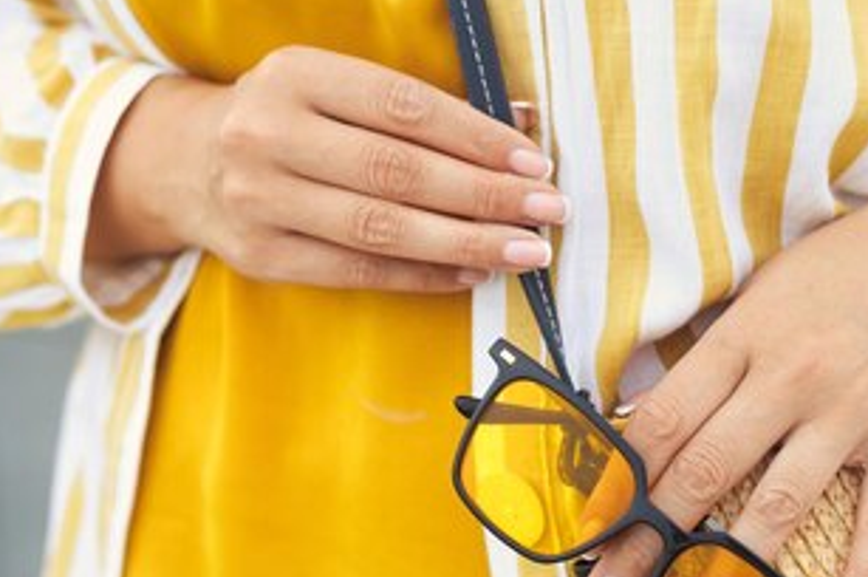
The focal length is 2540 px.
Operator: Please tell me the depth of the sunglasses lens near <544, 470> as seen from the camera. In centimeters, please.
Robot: It's 73.3cm away.
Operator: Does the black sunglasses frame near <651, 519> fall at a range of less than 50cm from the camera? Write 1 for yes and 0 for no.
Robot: 0
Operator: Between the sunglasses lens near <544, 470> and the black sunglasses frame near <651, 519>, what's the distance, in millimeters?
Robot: Estimated: 35mm.
